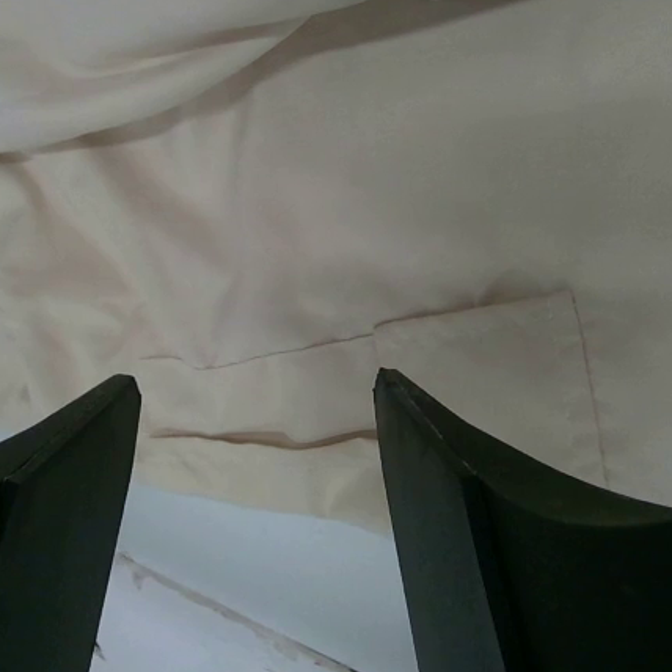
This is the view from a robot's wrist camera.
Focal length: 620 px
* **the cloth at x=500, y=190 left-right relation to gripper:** right
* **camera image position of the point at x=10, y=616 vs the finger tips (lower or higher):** lower
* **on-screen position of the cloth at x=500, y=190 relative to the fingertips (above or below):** above
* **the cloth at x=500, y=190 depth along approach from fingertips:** 6 cm
